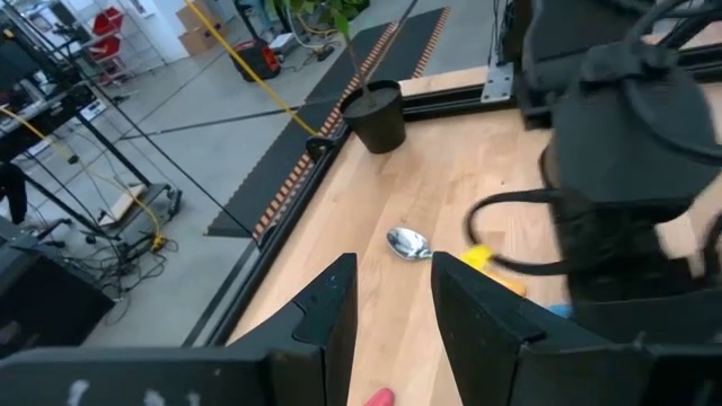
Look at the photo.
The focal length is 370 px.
what depth is the silver-bowled metal spoon @ (407,241) at
(in inches) Roughly is fine. Leave out the unit. 19
How far should the jaws open to grab the silver-bowled metal spoon @ (407,241) (inches)? Roughly is fine. Leave out the unit. 2
